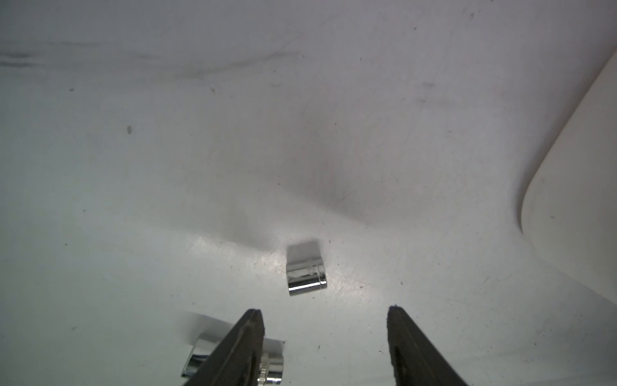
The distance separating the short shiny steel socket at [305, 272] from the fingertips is 1.1 in.
